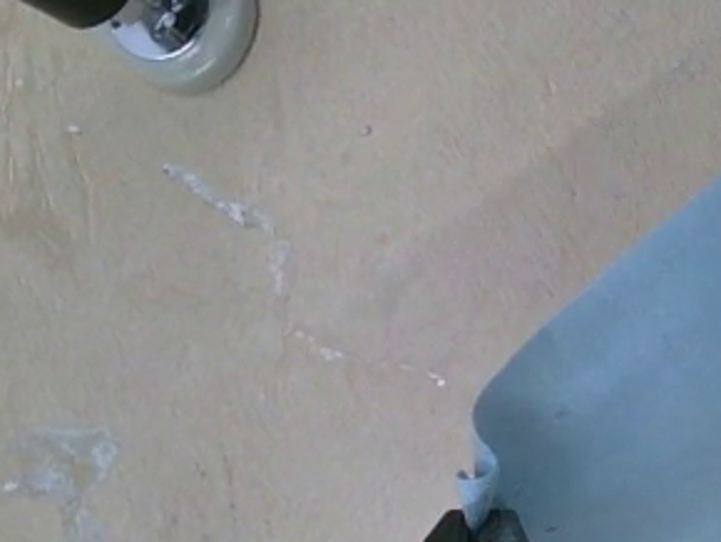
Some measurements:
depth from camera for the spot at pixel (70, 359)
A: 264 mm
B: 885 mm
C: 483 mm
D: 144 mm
A
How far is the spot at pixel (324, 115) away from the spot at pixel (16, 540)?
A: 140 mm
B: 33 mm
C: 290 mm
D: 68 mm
A
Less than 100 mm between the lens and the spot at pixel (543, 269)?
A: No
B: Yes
A
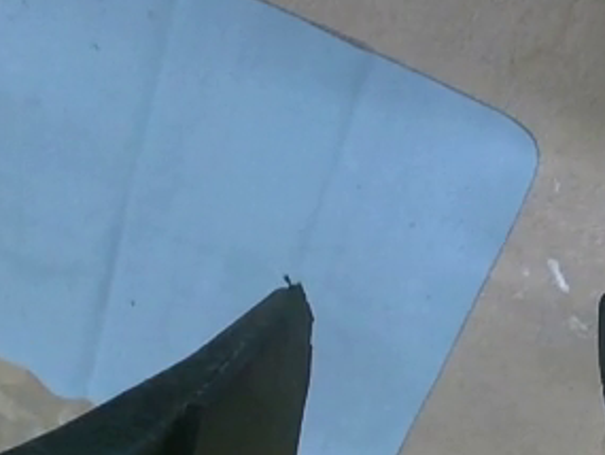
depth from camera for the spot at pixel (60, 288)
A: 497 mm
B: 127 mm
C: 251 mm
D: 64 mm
C
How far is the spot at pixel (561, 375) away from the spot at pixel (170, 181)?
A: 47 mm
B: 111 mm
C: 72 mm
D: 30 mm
B
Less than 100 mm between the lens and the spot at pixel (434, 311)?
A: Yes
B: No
B
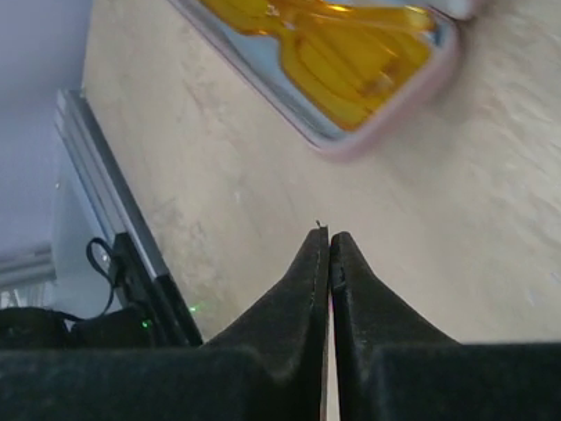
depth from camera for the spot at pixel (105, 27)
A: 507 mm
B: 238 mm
A
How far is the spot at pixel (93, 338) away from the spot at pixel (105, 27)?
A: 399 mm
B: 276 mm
B
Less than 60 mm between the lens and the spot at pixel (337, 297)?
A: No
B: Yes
A
